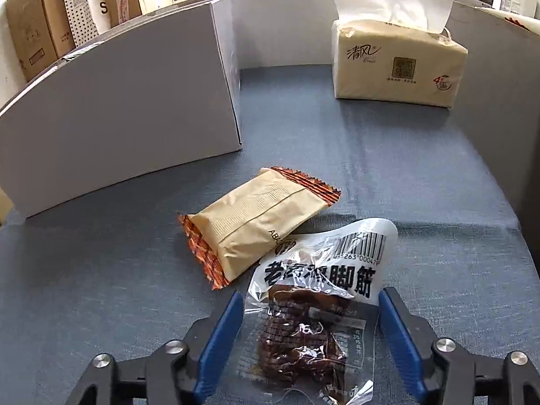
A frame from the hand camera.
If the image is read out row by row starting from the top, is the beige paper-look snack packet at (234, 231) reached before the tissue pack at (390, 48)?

No.

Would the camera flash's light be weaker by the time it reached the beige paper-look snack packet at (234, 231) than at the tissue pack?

No.

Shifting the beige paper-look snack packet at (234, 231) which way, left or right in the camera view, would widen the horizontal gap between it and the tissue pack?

Left.

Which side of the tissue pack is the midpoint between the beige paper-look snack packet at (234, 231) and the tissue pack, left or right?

Left.

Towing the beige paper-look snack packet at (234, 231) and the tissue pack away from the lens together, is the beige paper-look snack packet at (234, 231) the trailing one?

Yes.

